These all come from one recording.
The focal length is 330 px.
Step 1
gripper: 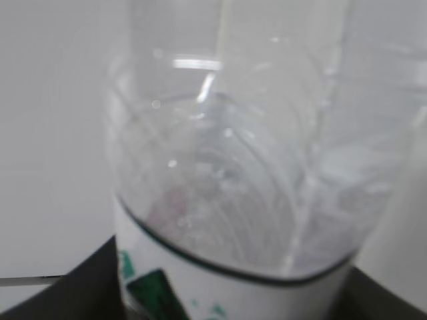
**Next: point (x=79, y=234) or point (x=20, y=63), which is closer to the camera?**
It looks like point (x=20, y=63) is nearer.

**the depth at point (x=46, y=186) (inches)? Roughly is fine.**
Depth: 11 inches.

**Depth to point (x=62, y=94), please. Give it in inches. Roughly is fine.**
It's roughly 10 inches from the lens.

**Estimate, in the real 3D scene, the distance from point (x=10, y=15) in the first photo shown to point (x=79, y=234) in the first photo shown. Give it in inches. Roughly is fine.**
About 8 inches, straight-line.

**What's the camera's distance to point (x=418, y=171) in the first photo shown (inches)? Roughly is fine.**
8 inches.

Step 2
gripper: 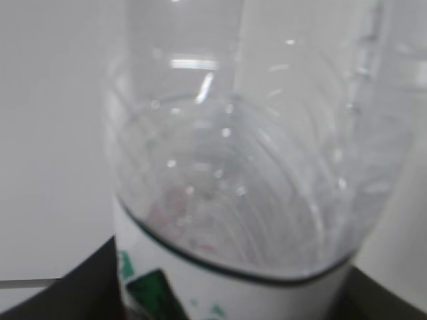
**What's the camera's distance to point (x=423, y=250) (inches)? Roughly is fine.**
Approximately 8 inches.

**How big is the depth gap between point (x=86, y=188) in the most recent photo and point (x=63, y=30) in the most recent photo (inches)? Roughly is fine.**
Approximately 2 inches.

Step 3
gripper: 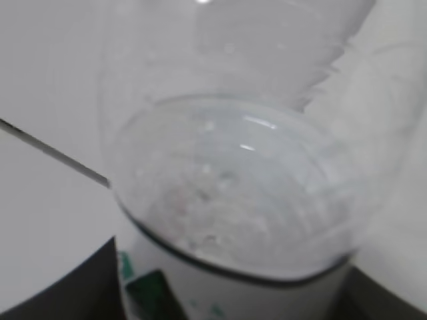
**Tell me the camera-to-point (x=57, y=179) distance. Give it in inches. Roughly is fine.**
Close to 12 inches.

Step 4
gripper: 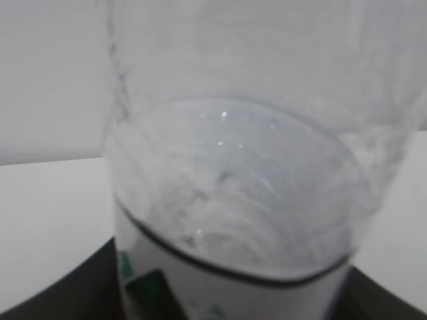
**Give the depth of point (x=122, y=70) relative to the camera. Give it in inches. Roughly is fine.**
12 inches from the camera.

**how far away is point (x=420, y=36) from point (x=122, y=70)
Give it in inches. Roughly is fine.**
~13 inches

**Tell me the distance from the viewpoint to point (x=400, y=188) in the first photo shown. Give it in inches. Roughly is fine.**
That's 9 inches.

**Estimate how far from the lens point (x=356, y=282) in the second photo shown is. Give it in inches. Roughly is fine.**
It's about 3 inches away.

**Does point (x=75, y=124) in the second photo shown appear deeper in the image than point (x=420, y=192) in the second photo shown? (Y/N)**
Y

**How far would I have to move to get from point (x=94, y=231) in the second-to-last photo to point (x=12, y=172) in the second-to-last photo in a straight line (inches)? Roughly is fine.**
4 inches

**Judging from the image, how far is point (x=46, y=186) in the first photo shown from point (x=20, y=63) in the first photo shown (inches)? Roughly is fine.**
About 4 inches.

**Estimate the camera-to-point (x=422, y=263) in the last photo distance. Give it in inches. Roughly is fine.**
Around 9 inches.

